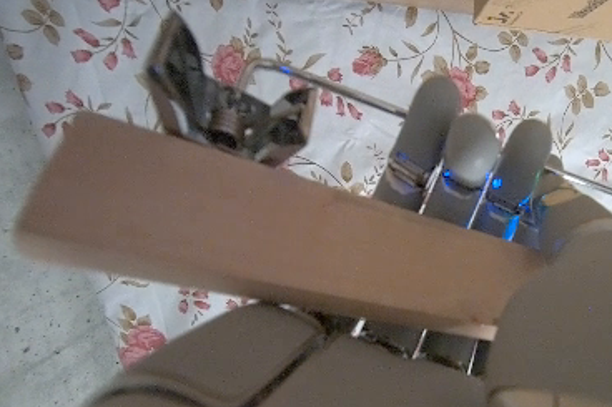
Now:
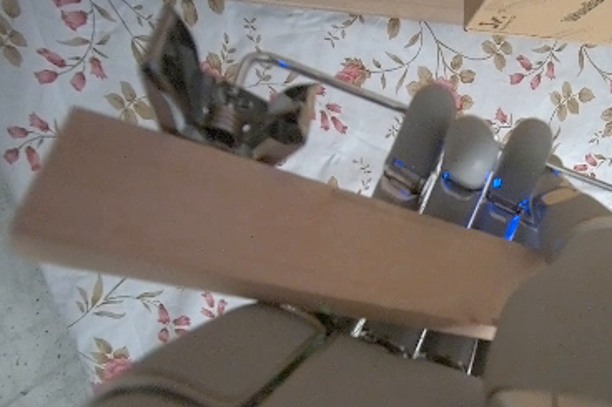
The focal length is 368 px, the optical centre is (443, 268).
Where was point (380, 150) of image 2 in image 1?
[392, 138]
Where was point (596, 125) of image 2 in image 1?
[610, 120]
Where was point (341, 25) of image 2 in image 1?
[359, 13]
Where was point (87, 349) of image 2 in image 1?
[113, 315]
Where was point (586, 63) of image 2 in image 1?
[603, 57]
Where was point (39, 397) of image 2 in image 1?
[69, 357]
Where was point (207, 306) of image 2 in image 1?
hidden
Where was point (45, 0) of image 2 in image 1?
out of view
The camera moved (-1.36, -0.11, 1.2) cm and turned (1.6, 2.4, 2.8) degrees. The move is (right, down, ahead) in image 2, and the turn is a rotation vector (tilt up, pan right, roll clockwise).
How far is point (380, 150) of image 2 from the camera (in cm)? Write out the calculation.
Match in image 1: (392, 138)
Lens distortion: small, but non-square pixels can throw off triangulation
Depth by eye ~ 53.5 cm
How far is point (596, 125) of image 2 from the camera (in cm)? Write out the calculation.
Match in image 1: (610, 120)
Lens distortion: small, but non-square pixels can throw off triangulation
Depth by eye ~ 57.4 cm
